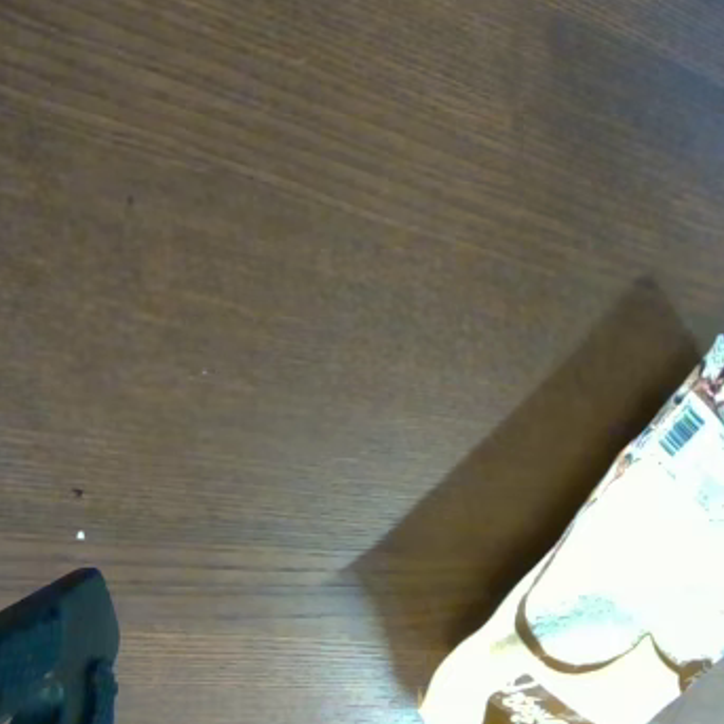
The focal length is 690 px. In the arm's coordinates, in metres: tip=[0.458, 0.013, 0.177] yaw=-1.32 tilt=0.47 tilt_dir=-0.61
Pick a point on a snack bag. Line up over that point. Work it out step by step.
Snack bag: pixel (655, 587)
Where the gripper would land: (283, 373)
Gap right in the picture ≈ 0.165 m
Gap up in the picture ≈ -0.107 m
Picture right, in the arm's axes = (cos(yaw), sin(yaw)) = (cos(-1.32), sin(-1.32)) = (0.248, -0.969)
Picture up, in the arm's axes = (-sin(yaw), cos(yaw)) = (0.969, 0.248)
Move = gap right × picture right + gap up × picture up = 0.165 × (0.248, -0.969) + (-0.107) × (0.969, 0.248) = (-0.063, -0.186) m
Target = tip + move = (0.458, 0.013) + (-0.063, -0.186) = (0.395, -0.173) m
Length of the move = √((-0.063)² + (-0.186)²) = 0.196 m
Already lined up (within 0.02 m)? 0.196 ≥ 0.02, so no
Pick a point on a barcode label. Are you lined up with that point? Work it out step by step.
Barcode label: pixel (689, 425)
Where the gripper would land: (283, 373)
Gap right in the picture ≈ 0.183 m
Gap up in the picture ≈ -0.031 m
Picture right, in the arm's axes = (cos(yaw), sin(yaw)) = (cos(-1.32), sin(-1.32)) = (0.248, -0.969)
Picture up, in the arm's axes = (-sin(yaw), cos(yaw)) = (0.969, 0.248)
Move = gap right × picture right + gap up × picture up = 0.183 × (0.248, -0.969) + (-0.031) × (0.969, 0.248) = (0.015, -0.185) m
Target = tip + move = (0.458, 0.013) + (0.015, -0.185) = (0.473, -0.172) m
Length of the move = √(0.015² + (-0.185)²) = 0.186 m
Lined up (within 0.02 m)? 0.186 ≥ 0.02, so no
